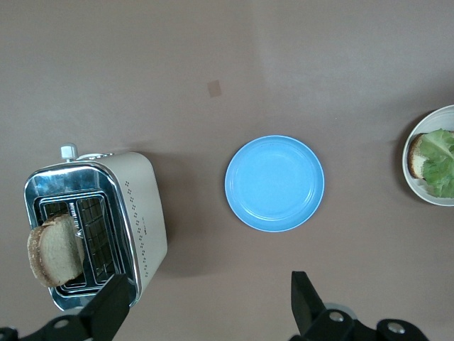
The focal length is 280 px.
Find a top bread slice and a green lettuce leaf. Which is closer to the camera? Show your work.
Top bread slice: at (55, 250), depth ≈ 40.0 cm
Green lettuce leaf: at (437, 143), depth ≈ 53.5 cm
Compare the depths: 40.0 < 53.5
Closer to the camera: top bread slice
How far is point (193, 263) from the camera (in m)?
0.615
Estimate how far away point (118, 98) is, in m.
0.559
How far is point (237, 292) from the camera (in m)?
0.624
